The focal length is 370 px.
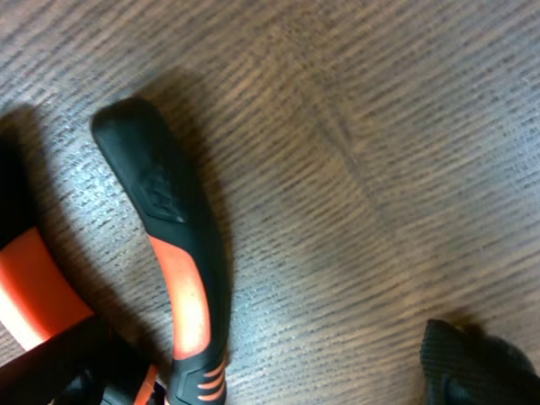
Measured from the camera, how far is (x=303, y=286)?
0.10 meters

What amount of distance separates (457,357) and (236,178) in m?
0.06

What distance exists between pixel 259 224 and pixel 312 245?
15 mm

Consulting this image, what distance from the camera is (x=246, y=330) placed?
0.11 meters

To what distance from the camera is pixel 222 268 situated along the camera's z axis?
87mm

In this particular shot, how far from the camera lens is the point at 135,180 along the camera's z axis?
0.07 meters

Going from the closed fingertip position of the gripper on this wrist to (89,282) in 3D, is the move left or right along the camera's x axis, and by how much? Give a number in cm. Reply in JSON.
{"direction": "left", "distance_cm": 5.0}

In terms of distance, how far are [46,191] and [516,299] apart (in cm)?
13.0

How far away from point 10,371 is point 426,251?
0.310 feet

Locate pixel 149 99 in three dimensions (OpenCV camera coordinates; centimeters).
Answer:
(-2.7, -2.3, 8.1)

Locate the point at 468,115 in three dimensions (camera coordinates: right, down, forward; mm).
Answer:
(44, -19, 81)

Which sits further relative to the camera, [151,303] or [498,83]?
[151,303]

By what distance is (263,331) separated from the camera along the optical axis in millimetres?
110

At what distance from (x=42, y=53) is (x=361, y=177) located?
7.7cm

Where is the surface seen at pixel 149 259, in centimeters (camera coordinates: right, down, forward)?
(-3.3, 1.6, 10.0)

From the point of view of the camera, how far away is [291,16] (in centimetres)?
7.4

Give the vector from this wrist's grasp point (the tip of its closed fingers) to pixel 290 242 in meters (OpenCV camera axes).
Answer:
(0.007, -0.024, 0.001)

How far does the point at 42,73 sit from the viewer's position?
0.261ft

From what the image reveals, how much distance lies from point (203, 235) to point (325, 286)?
0.134 feet

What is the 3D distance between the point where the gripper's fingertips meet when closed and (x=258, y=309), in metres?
0.01

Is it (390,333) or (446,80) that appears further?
(390,333)

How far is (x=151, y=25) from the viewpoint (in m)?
0.07

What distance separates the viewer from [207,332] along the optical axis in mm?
89

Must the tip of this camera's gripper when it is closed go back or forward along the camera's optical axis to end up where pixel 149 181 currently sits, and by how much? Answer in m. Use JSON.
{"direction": "back", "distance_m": 0.022}

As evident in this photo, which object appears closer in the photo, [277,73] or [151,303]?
[277,73]
